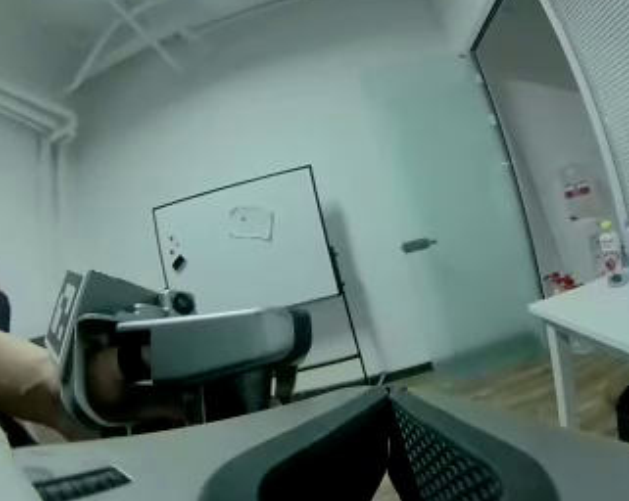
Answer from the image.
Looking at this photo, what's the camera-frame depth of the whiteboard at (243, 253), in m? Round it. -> The whiteboard at (243, 253) sits 1.99m from the camera.
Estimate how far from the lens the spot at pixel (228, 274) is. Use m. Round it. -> In this image, the depth of the spot at pixel (228, 274) is roughly 2.01m.
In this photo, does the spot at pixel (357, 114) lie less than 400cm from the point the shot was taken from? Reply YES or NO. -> YES
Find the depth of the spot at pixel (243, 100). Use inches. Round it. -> The camera is separated from the spot at pixel (243, 100) by 89in.
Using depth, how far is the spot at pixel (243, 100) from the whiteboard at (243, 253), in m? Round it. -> From the spot at pixel (243, 100) to the whiteboard at (243, 253) it is 1.23m.
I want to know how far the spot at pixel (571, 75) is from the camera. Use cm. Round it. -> Along the camera's viewing axis, the spot at pixel (571, 75) is 178cm out.
